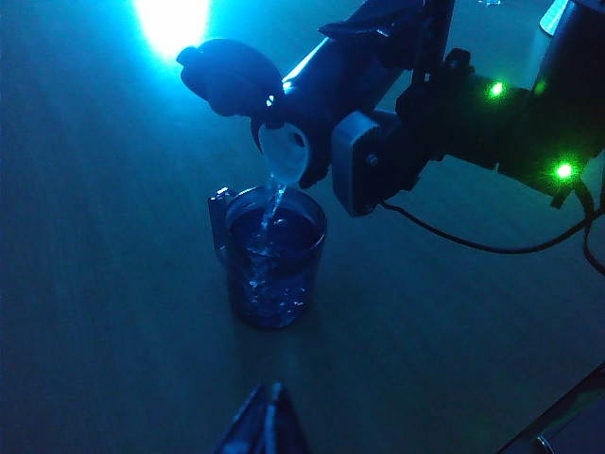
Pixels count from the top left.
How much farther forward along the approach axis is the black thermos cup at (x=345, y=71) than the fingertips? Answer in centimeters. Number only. 23.9
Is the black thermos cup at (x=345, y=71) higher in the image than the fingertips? yes
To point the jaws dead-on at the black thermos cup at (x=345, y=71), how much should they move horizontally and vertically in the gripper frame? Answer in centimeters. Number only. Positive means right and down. [3.0, -3.1]
